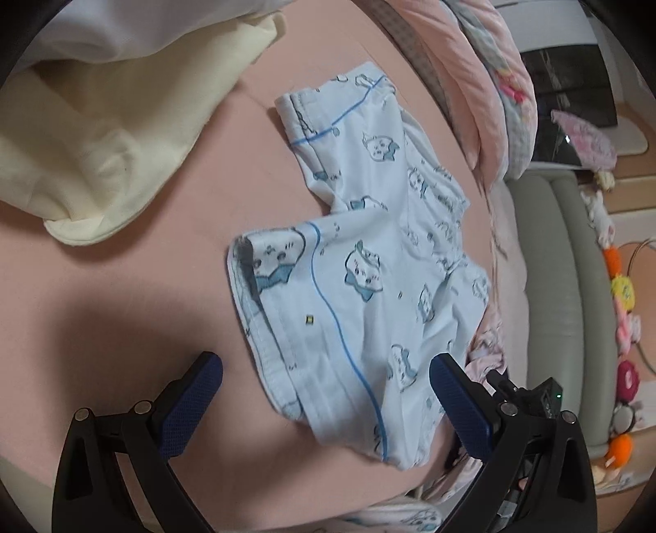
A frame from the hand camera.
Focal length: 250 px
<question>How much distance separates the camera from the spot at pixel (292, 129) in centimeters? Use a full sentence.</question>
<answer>The depth of the spot at pixel (292, 129) is 14cm.</answer>
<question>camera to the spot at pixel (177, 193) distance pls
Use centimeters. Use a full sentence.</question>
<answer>Along the camera's viewing axis, the spot at pixel (177, 193) is 10cm out.</answer>
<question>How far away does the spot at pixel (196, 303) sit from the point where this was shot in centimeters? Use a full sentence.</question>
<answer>From the viewpoint of this photo, the spot at pixel (196, 303) is 10cm away.</answer>
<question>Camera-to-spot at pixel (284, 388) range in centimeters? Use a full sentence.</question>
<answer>The camera sees the spot at pixel (284, 388) at a depth of 13cm.</answer>
